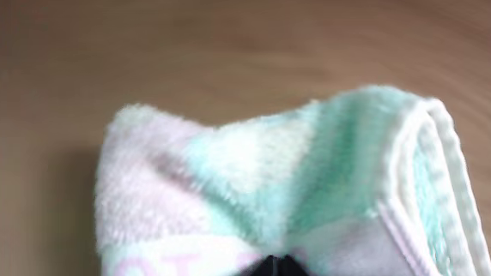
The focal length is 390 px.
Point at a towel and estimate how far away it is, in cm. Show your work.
Position in the image: (348, 183)
Edges: (96, 213), (479, 220)
Size in pixels = sqrt((479 - 96)^2 + (220 - 213)^2) = 383 px
Actual size: about 12.4 cm
Distance from the camera = focal length * actual size / size in pixels = 390 * 12.4 / 383 = 12.6 cm
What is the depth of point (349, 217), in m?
0.113
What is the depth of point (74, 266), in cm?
14.1
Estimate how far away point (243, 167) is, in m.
0.124
